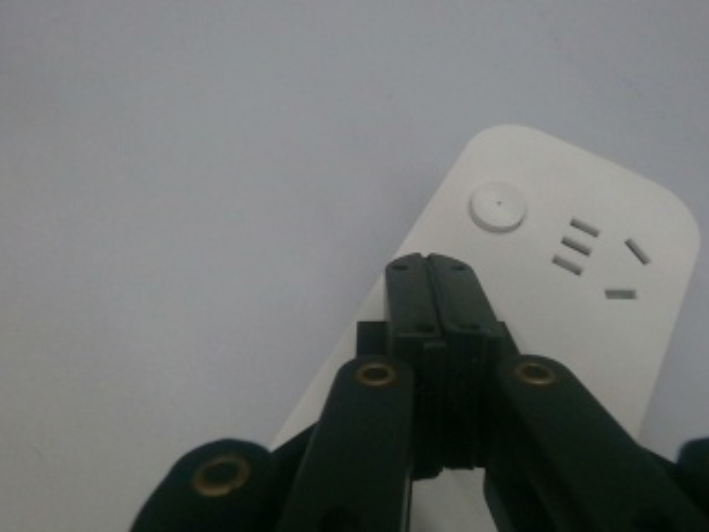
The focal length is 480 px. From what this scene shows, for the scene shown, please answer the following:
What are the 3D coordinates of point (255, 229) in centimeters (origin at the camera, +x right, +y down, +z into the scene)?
(-3.3, -1.2, 16.2)

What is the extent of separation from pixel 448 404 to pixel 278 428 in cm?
7.4

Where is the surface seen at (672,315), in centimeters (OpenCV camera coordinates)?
(7.7, 1.2, 11.3)

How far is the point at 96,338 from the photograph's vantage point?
0.479ft

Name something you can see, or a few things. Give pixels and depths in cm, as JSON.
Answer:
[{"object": "socket", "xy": [599, 262], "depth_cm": 12.0}, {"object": "round button", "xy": [499, 207], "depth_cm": 12.6}]

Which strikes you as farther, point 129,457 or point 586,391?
point 129,457

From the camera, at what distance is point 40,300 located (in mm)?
152

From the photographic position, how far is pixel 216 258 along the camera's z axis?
0.517 feet

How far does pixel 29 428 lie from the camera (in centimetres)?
13.5

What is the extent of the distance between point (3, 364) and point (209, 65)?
0.426 ft

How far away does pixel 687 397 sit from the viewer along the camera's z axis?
13.6cm

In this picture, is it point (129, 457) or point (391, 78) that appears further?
point (391, 78)

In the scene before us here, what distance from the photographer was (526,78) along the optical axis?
0.632 feet

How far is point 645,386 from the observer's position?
10.6 cm

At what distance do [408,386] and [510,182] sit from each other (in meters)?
0.084

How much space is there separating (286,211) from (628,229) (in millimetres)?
104

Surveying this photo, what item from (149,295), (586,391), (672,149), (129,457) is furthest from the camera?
(672,149)

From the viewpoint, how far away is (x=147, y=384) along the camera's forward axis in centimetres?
14.0
